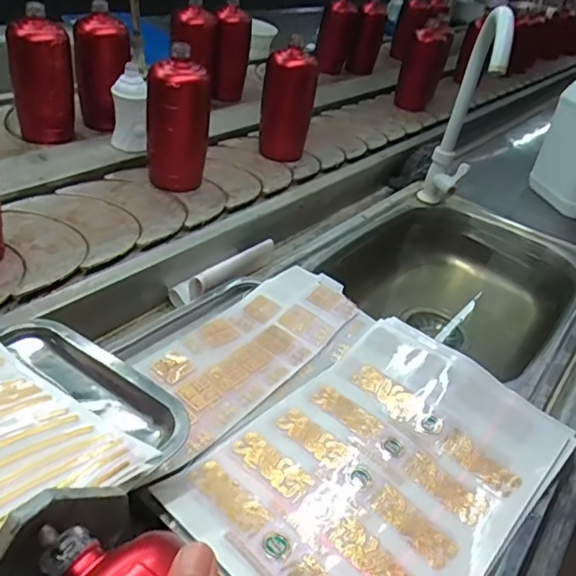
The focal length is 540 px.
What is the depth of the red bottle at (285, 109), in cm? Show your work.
Edges: (295, 43), (278, 161)
True size ≈ 19.3 cm
Size in pixels = √((295 − 278)² + (161 − 43)²) = 119 px
Depth = focal length × true size ÷ size in pixels = 540 × 19.3 ÷ 119 = 87.6 cm
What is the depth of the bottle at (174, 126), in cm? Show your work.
Edges: (178, 41), (178, 192)
True size ≈ 20.3 cm
Size in pixels = 192 − 41 = 151 px
Depth = focal length × true size ÷ size in pixels = 540 × 20.3 ÷ 151 = 72.6 cm
